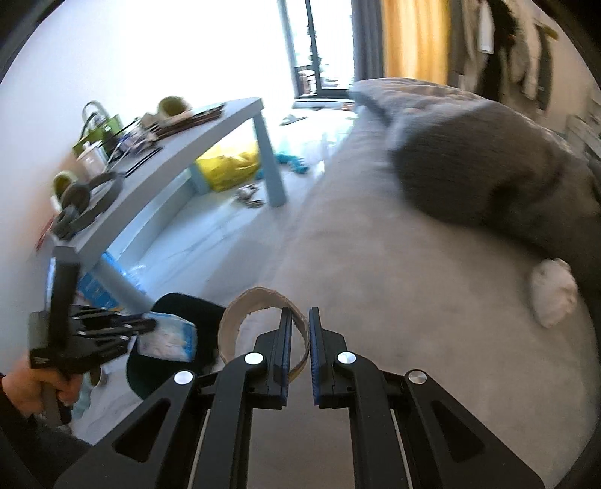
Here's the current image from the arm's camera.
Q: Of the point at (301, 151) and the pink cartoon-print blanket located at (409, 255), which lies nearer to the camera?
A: I don't see the pink cartoon-print blanket anywhere in the frame.
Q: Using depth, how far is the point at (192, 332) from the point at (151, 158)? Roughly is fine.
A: 43 cm
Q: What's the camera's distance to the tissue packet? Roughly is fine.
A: 24 cm
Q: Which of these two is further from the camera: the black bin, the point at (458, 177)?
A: The black bin
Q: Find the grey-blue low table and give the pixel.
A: (180, 158)
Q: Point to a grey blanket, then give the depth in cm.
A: (488, 169), 14 cm
